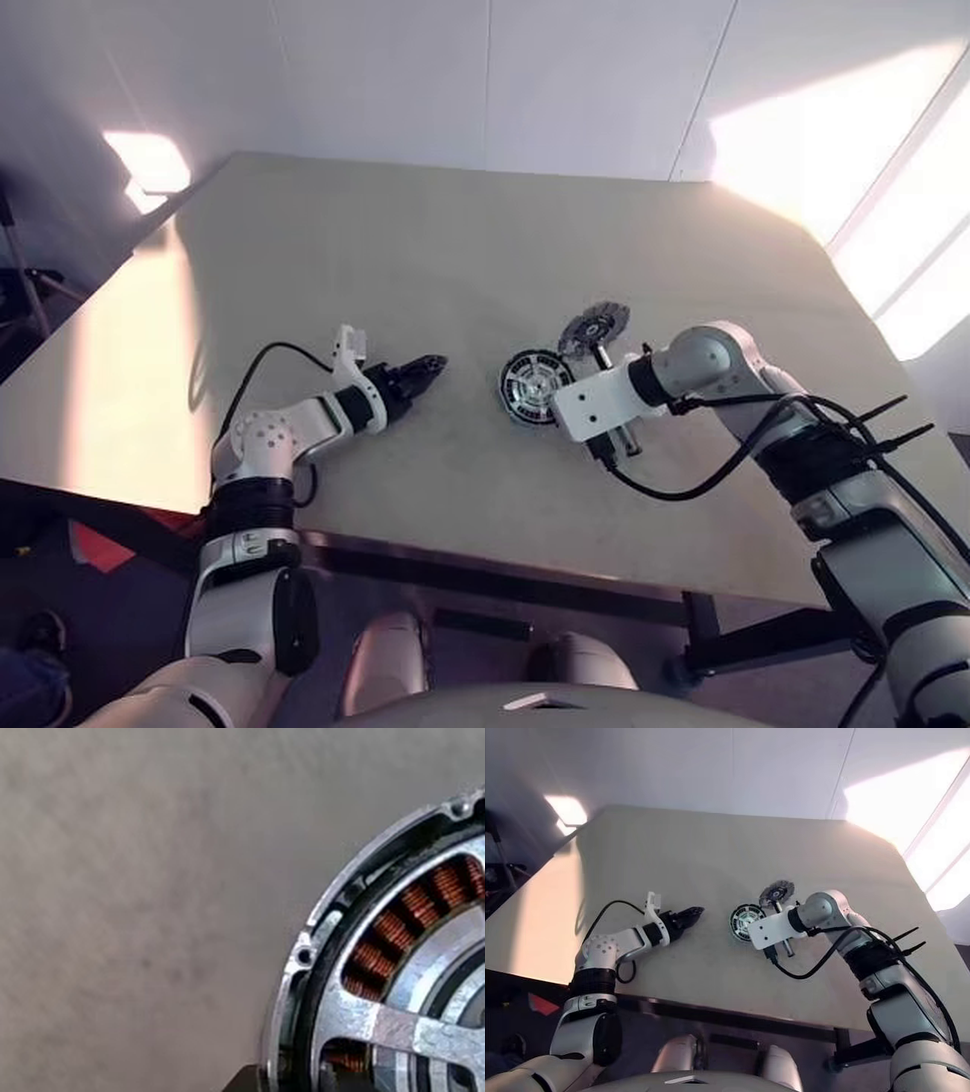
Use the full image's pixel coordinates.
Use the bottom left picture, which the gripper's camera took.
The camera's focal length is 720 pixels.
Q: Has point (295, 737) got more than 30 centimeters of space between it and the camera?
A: Nope.
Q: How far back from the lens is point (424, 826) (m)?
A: 0.100
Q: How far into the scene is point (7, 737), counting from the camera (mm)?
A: 118
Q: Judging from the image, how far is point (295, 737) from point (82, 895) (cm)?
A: 5.2
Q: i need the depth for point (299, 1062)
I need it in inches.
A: 3.8
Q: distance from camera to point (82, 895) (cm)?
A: 12.1
